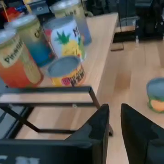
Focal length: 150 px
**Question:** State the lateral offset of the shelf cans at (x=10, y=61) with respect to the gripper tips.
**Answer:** left: 16 cm

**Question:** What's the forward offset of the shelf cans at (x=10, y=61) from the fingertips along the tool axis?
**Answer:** 14 cm

